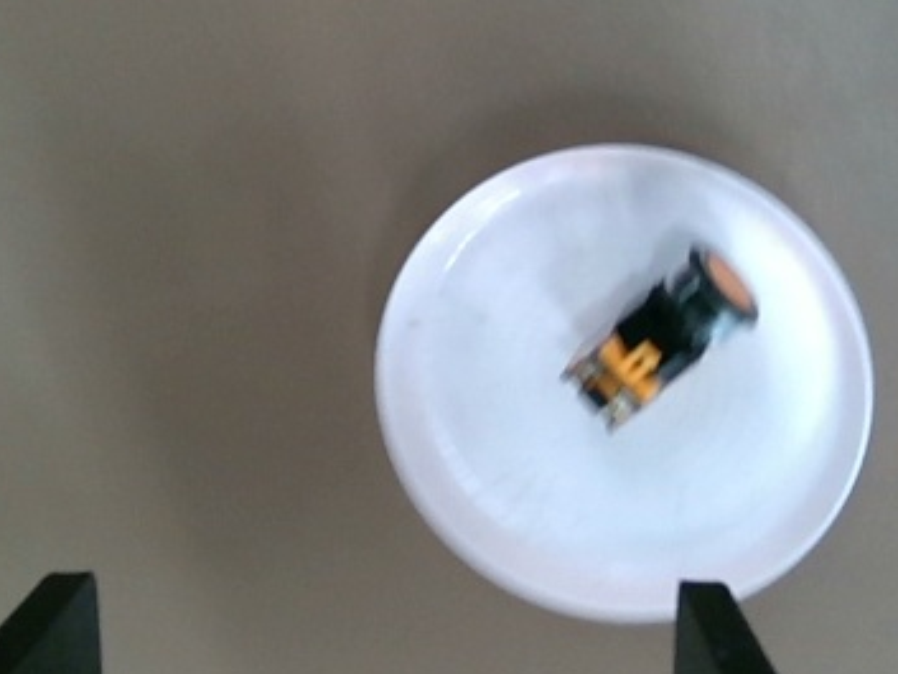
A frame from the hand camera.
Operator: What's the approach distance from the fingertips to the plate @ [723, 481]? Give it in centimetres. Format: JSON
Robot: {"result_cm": 21.0}
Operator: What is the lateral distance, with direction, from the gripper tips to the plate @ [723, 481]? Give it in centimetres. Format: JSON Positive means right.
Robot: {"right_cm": 11.4}
